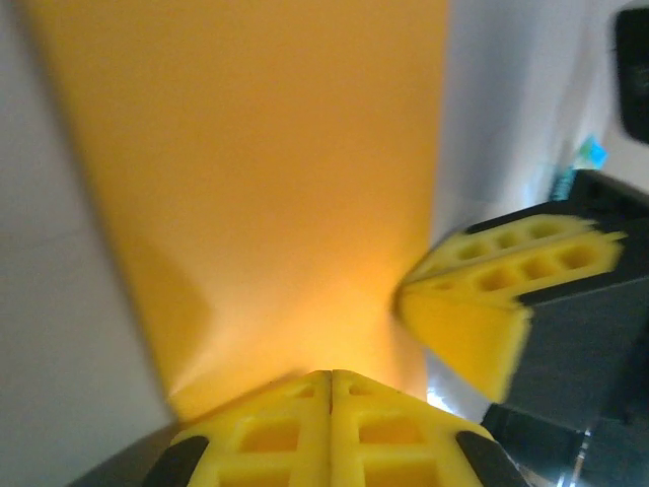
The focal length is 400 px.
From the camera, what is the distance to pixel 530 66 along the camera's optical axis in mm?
177

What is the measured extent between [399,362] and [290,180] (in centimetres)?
10.4

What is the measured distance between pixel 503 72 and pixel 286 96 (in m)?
0.118

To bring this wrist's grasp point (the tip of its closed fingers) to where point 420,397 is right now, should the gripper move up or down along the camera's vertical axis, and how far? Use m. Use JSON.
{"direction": "down", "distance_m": 0.040}

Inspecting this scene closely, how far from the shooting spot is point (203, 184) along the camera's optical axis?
6.3 cm

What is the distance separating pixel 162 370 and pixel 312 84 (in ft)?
0.191

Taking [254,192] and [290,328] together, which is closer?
[254,192]

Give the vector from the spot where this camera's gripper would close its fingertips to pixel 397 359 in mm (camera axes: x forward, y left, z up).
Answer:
(60, -26, -10)

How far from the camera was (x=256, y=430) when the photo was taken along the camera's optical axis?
0.071 m

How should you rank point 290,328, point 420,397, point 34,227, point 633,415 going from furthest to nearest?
point 420,397 > point 633,415 > point 290,328 > point 34,227

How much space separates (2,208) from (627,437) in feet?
0.573

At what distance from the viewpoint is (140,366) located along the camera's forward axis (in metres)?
0.064

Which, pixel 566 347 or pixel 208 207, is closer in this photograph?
pixel 208 207

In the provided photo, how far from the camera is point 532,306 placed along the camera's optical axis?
0.343 feet

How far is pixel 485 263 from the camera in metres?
0.127

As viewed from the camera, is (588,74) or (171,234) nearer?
(171,234)

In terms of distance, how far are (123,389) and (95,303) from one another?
1.6 cm

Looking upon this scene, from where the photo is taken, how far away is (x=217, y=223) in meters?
0.068

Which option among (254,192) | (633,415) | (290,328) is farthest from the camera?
(633,415)

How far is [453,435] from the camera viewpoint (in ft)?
0.205

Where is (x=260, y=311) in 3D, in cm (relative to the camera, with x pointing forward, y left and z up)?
(8.3, 1.4, -1.4)

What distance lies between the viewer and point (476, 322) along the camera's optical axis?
11.4 centimetres

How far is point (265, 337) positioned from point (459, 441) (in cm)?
4.4

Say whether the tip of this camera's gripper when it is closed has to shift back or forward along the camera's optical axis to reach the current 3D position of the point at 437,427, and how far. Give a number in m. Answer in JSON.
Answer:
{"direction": "back", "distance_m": 0.029}

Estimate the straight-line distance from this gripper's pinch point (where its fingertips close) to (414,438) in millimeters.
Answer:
28

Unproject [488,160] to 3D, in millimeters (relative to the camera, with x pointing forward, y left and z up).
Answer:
(168, -69, 35)

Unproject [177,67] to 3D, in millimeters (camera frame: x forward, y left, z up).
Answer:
(55, 20, 24)
